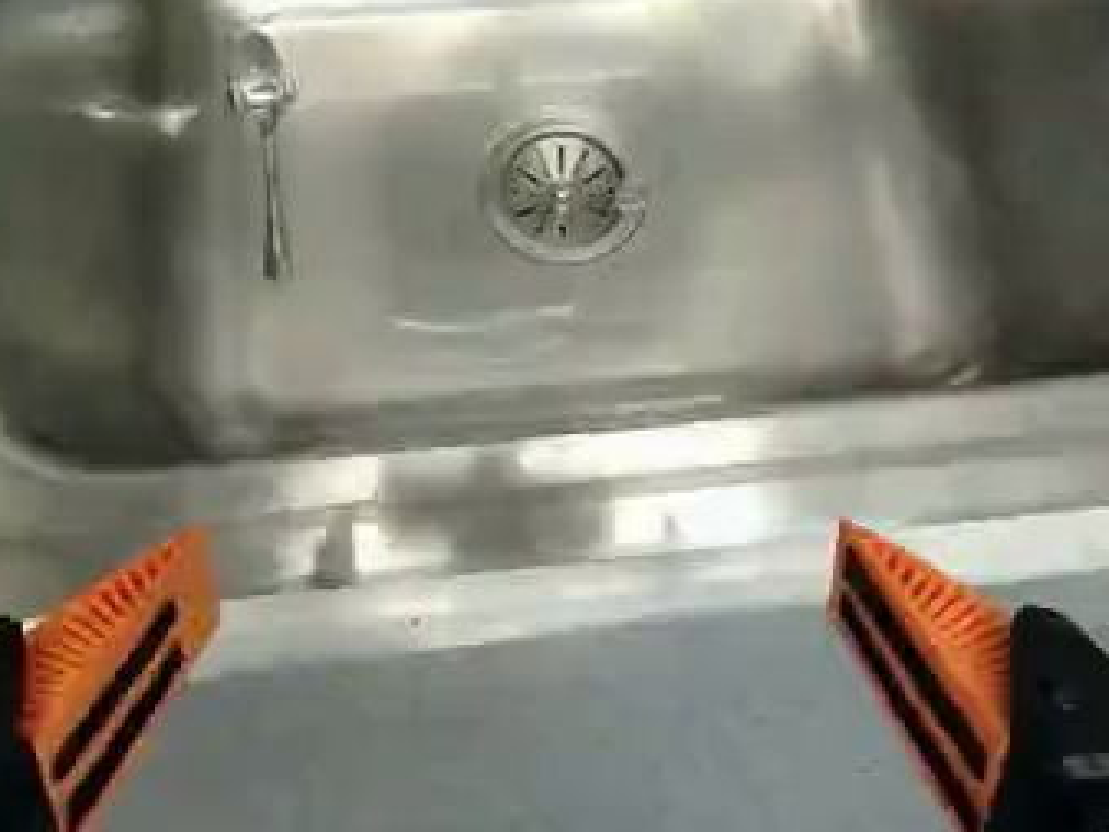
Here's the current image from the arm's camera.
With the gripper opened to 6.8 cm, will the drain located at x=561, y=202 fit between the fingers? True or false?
false

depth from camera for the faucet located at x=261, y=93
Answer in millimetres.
528

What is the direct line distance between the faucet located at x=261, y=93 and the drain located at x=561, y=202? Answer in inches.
8.4

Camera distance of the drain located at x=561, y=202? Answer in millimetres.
528

